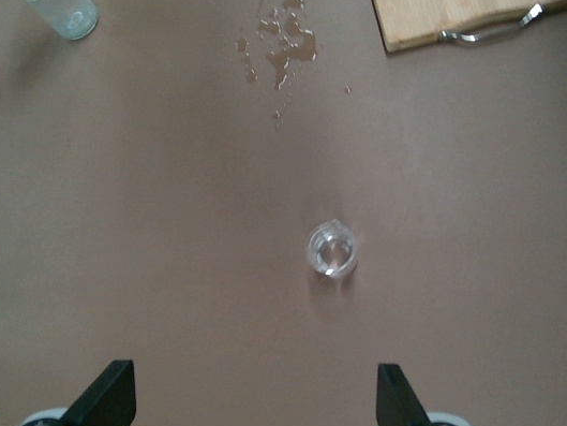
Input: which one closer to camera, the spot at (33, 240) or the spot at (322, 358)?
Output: The closer one is the spot at (322, 358).
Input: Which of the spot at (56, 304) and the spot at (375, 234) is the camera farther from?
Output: Probably the spot at (56, 304).
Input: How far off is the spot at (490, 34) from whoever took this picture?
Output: Depth: 48.5 cm.
